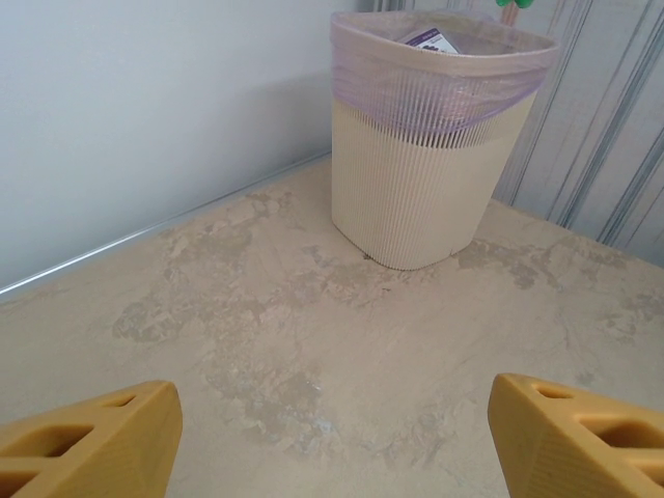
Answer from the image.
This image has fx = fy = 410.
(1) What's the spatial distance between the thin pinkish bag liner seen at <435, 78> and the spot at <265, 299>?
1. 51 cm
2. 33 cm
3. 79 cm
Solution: 2. 33 cm
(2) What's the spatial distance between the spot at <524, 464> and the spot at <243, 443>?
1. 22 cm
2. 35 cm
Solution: 2. 35 cm
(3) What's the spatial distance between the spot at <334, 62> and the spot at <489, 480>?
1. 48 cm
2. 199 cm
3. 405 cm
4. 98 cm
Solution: 1. 48 cm
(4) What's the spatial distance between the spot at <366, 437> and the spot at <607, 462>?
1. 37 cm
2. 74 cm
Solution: 1. 37 cm
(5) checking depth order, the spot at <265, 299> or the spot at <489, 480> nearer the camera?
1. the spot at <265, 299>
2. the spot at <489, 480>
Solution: 2. the spot at <489, 480>
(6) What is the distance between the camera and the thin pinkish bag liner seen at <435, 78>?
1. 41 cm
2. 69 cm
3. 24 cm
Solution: 1. 41 cm
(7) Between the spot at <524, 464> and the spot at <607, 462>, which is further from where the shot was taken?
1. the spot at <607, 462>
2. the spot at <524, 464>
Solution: 2. the spot at <524, 464>
